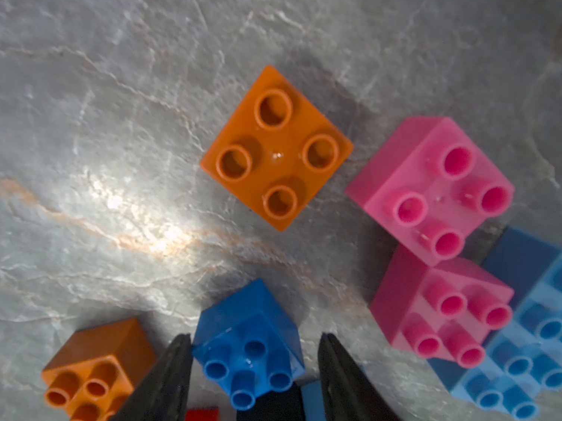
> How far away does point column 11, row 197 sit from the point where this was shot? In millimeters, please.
Roughly 82 mm
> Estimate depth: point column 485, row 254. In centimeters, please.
Roughly 11.1 cm
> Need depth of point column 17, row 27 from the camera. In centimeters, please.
Roughly 6.7 cm
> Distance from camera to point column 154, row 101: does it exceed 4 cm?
Yes
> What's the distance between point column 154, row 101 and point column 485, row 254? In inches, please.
Roughly 5.4 in
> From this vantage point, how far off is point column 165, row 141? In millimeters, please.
Roughly 82 mm
